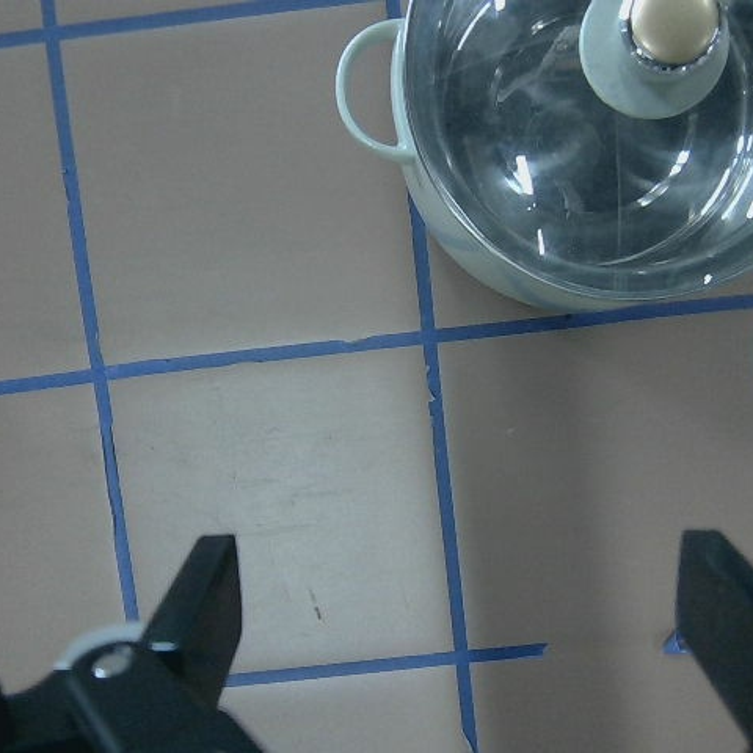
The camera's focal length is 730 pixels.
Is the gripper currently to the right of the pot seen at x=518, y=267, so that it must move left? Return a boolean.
false

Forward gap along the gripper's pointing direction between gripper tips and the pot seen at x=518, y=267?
23.6 cm or so.

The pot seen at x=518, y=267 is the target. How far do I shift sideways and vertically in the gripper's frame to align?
Shift 4.2 cm right and 4.7 cm up.

